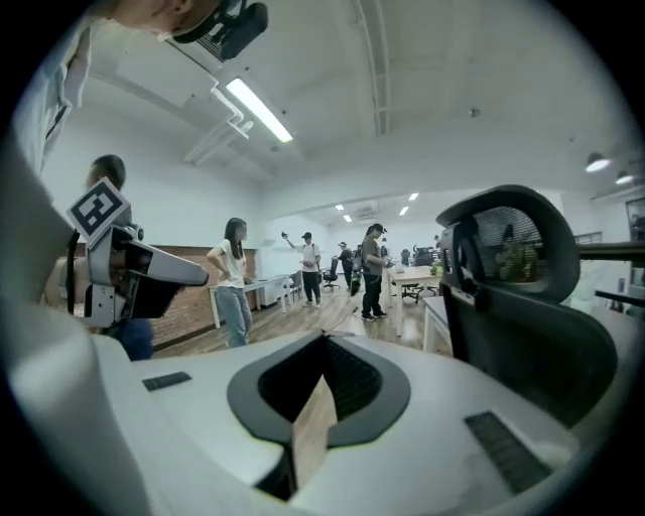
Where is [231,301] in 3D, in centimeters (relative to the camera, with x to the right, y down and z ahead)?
(-90.6, 46.7, 131.7)

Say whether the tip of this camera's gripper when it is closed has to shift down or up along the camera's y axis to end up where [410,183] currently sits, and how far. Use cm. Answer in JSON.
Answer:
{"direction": "up", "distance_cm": 128.8}

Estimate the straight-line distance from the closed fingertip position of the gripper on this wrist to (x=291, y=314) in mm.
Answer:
2954

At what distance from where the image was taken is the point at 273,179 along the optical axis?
3215 millimetres

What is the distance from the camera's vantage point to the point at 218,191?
2313 millimetres

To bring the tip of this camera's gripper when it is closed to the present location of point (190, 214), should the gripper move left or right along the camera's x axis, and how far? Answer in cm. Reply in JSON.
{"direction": "left", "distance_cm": 205.7}

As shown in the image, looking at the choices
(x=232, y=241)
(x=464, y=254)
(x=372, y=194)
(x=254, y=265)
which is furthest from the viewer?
(x=254, y=265)

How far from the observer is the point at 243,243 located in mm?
2882

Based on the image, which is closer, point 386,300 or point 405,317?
point 405,317

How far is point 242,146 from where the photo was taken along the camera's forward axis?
2159 mm

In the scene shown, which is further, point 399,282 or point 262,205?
point 262,205

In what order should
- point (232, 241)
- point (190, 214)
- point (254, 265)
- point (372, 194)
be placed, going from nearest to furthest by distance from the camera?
point (232, 241) < point (190, 214) < point (372, 194) < point (254, 265)

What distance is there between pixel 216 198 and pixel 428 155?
3878 millimetres

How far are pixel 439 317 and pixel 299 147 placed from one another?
10.682 feet

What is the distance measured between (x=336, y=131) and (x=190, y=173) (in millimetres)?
2568

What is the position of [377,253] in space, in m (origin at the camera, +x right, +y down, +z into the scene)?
(0.792, -0.011, 2.179)

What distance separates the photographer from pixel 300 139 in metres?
2.425

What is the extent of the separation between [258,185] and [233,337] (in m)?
3.223

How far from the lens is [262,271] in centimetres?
320.1

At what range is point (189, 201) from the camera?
183.7 centimetres

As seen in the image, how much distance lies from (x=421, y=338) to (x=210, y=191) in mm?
3840

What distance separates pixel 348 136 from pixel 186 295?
3865mm

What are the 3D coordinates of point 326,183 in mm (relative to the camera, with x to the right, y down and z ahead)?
(40, -1369, 2800)

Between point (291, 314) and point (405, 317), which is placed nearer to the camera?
point (405, 317)

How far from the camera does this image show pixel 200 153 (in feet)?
5.332

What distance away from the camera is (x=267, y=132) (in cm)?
203.3

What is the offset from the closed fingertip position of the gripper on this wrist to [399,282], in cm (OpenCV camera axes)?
(90.2, 28.5, 156.8)
